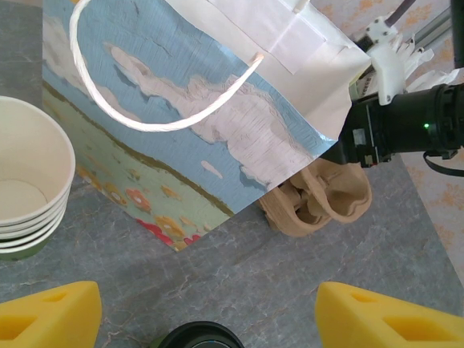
Would shifting the black lid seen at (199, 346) a little to the right in the picture bring it closer to the brown cup carrier there?
A: yes
B: no
A
Moving your eyes upward from the bottom of the picture, which do you hit first: the white twine handle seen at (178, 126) or the black lid?
A: the black lid
B: the white twine handle
A
Which word wrongly describes where the brown cup carrier is relative to the white twine handle, left or right?
A: right
B: left
B
If you ran a tape measure from the lens to each object, which of the white twine handle or the brown cup carrier would give the larger reading?
A: the white twine handle
B: the brown cup carrier
B
